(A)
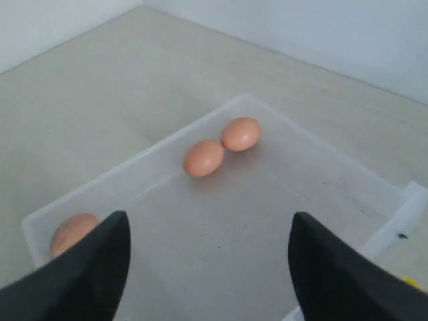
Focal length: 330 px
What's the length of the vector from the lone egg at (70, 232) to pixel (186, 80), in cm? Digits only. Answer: 34.7
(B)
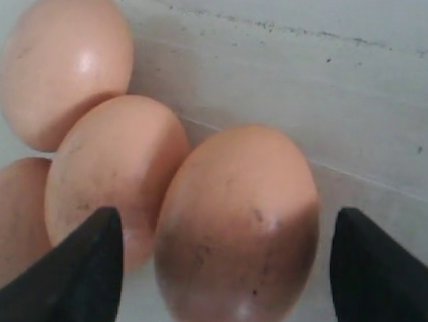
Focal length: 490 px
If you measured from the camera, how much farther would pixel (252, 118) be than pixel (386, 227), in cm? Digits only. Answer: 2.1
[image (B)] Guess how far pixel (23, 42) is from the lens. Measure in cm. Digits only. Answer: 15.2
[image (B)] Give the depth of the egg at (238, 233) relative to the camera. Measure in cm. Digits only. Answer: 11.5
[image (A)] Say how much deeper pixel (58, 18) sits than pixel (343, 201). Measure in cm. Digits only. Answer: 33.6
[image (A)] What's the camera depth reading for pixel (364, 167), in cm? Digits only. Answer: 41.8
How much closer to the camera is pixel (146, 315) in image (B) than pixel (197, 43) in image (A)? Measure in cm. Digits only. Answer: 50.8
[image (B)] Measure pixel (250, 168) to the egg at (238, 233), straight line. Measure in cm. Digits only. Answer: 1.6
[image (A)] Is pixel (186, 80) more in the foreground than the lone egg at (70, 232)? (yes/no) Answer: no
